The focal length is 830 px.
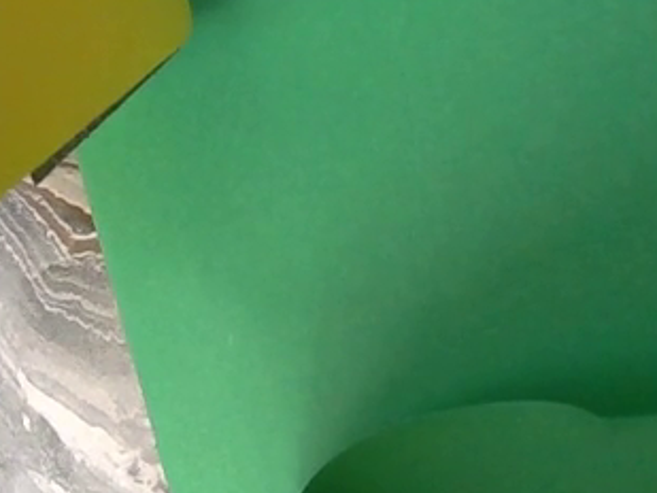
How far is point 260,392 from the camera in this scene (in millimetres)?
95

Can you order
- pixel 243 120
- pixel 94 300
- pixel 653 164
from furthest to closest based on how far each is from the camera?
pixel 94 300 > pixel 243 120 > pixel 653 164

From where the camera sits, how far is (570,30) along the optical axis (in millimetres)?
66

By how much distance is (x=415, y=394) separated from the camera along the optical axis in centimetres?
8.2

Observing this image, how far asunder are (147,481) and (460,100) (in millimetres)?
71

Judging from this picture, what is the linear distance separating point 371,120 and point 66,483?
3.24 inches

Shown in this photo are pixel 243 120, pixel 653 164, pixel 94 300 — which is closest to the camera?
pixel 653 164

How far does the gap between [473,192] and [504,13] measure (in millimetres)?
15

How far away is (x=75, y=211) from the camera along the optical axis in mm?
112

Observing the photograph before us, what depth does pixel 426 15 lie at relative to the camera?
0.239ft

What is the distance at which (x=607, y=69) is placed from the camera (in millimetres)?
65

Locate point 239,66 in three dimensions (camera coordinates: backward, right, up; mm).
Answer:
(-87, -9, 19)

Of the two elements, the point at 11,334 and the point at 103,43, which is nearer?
the point at 103,43

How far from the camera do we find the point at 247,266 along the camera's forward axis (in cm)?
9.2

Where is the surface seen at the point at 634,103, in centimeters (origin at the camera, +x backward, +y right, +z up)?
(-6.4, 2.3, 1.1)

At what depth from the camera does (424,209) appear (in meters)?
0.08

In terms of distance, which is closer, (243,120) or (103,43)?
(103,43)

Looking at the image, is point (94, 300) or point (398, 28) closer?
point (398, 28)

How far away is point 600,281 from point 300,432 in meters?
0.04

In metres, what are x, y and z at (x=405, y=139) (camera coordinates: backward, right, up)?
(-0.076, 0.007, 0.010)

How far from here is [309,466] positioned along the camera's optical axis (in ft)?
0.30

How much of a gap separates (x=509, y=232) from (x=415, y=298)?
0.01m
